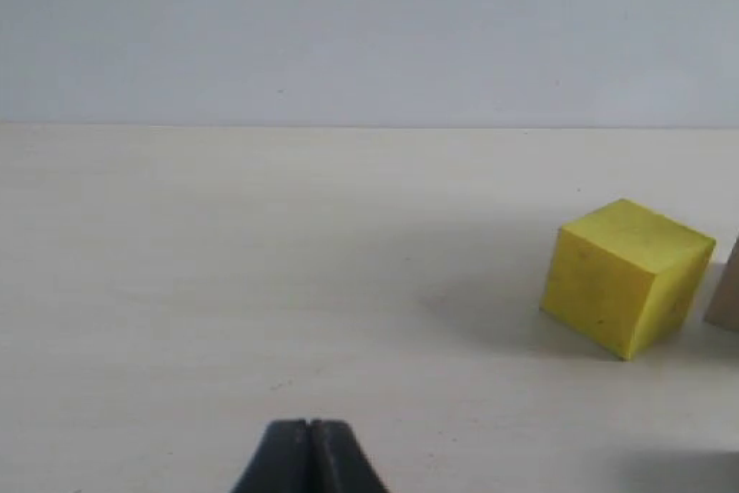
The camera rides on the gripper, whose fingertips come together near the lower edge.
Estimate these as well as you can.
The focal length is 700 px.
Taken left-right from the claw, the yellow cube seen at (x=626, y=273) is located 16.7 centimetres right.
Taken left-right from the claw, the medium bare wood cube seen at (x=736, y=309) is located 25.2 centimetres right.
Measured along the approach axis, the fingertips are short of the medium bare wood cube seen at (x=736, y=309) by 28.9 centimetres.
